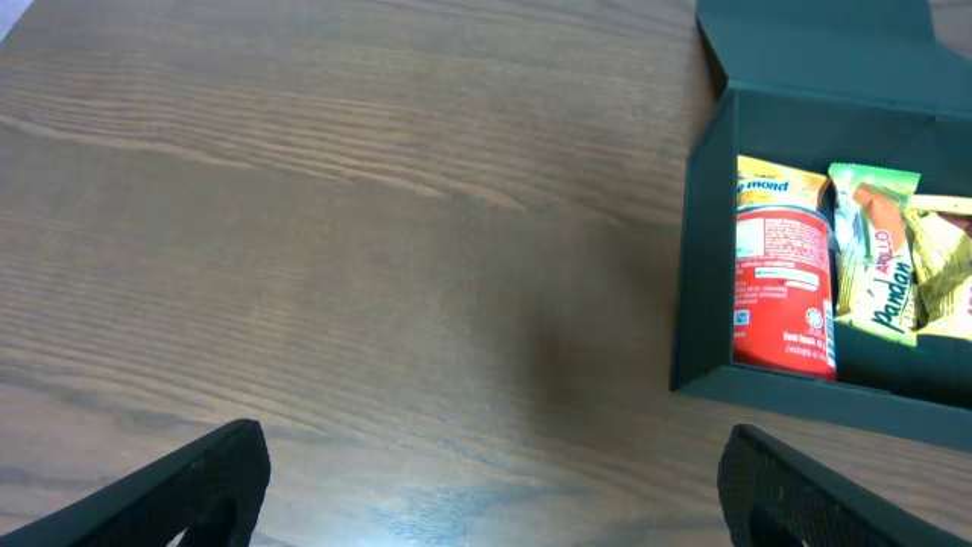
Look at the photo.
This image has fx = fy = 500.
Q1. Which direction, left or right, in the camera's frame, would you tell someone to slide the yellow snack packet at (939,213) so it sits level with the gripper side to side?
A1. left

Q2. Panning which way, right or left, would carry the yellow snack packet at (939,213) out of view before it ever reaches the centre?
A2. left

